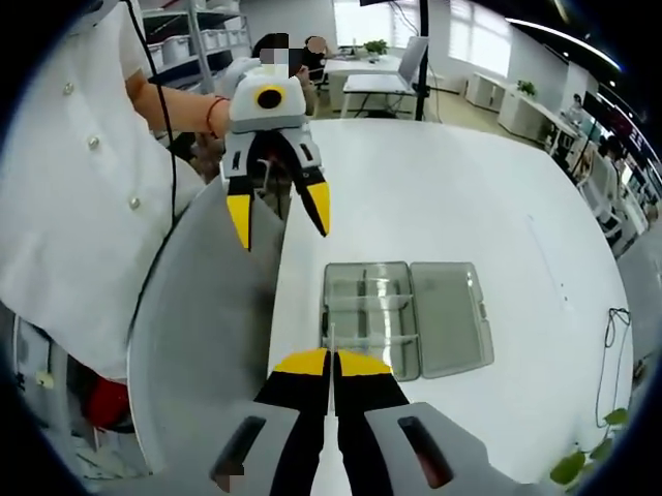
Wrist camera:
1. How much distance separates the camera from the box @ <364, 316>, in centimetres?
30 cm
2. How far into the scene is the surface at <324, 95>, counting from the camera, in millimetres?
2824 mm
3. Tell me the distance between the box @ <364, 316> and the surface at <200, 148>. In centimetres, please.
104 cm
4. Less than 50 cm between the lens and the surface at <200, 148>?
no
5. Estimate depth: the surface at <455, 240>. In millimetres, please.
357 mm
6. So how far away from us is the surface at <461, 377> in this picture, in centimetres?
23 cm
